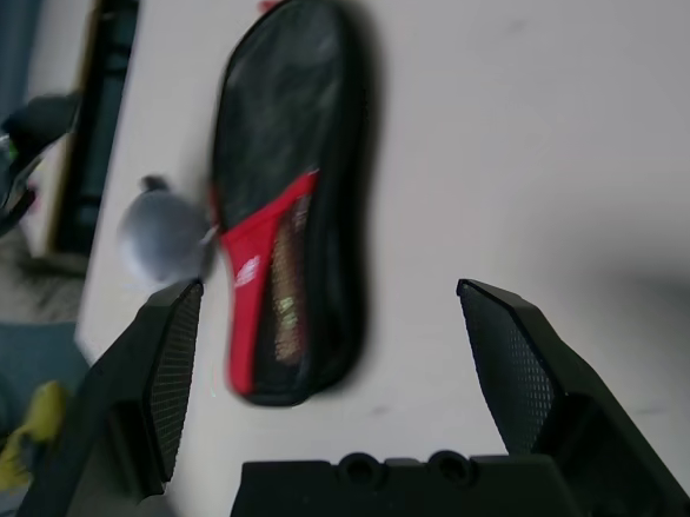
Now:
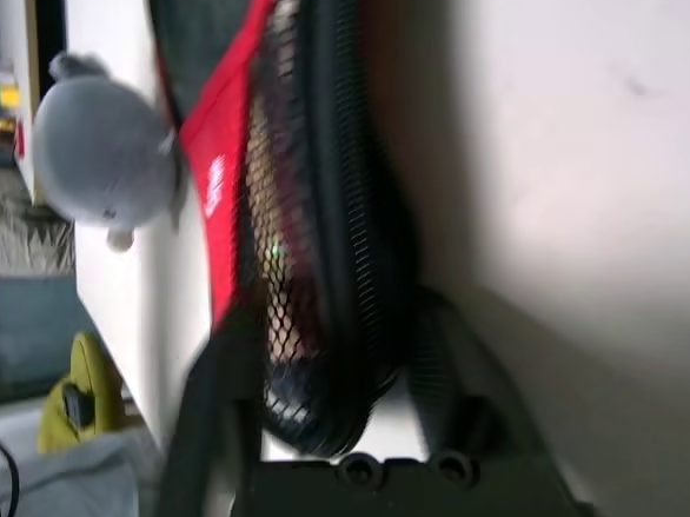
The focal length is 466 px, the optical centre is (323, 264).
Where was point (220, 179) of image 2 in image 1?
[254, 270]
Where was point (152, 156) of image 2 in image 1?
[196, 244]
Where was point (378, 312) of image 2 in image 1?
[328, 340]
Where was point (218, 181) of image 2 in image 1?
[252, 271]
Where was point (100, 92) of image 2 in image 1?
[171, 202]
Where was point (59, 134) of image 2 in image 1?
[142, 225]
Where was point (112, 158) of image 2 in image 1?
[172, 243]
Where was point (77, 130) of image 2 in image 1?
[154, 223]
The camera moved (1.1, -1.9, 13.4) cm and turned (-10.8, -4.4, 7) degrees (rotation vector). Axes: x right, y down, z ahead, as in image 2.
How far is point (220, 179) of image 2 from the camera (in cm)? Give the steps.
Same point in image 1: (254, 270)
Lens distortion: small
With the camera's turn undone = (254, 270) rotated by (10.8, 4.4, -7) degrees = (285, 188)
Shift in x = 285 − 220 = 65 px
Pixels from centre = 285 − 323 = -38 px
Depth = (focal length × move right − pixels from centre × move ahead) / shift = (466 × 1.1 − (-38) × 13.4) / 65 = (512.6 − (-509.2)) / 65 = 1021.8 / 65 = 15.7 cm
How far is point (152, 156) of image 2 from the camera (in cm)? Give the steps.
Same point in image 1: (196, 244)
Lens distortion: small
With the camera's turn undone = (196, 244) rotated by (10.8, 4.4, -7) degrees = (224, 169)
Shift in x = 224 − 152 = 72 px
Pixels from centre = 224 − 323 = -99 px
Depth = (focal length × move right − pixels from centre × move ahead) / shift = (466 × 1.1 − (-99) × 13.4) / 72 = (512.6 − (-1326.6)) / 72 = 1839.2 / 72 = 25.5 cm
